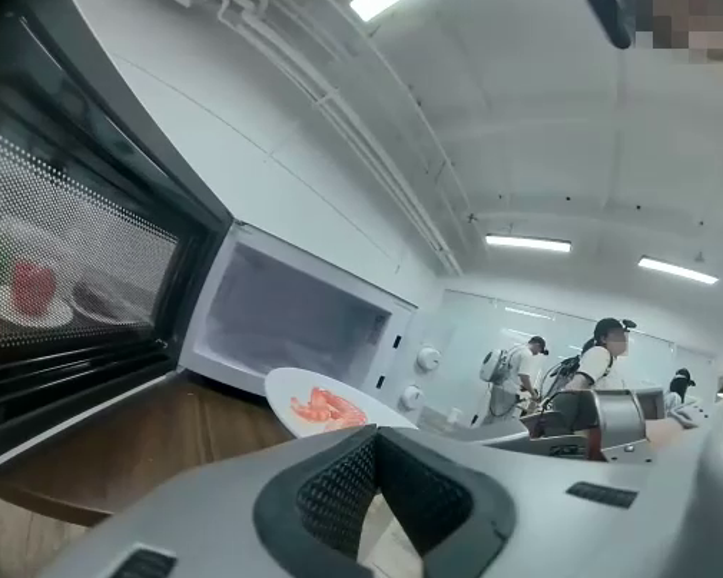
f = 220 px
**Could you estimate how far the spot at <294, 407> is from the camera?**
0.5 feet

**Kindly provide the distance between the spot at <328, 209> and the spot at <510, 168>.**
8.3 feet

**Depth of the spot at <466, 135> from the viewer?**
7.2 feet

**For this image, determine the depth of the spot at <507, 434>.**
0.3 feet

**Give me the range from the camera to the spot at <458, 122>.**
7.4 feet

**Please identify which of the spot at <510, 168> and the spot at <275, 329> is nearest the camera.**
the spot at <275, 329>

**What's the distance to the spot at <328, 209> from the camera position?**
8.2 feet

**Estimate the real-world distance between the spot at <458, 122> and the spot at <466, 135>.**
0.8 feet

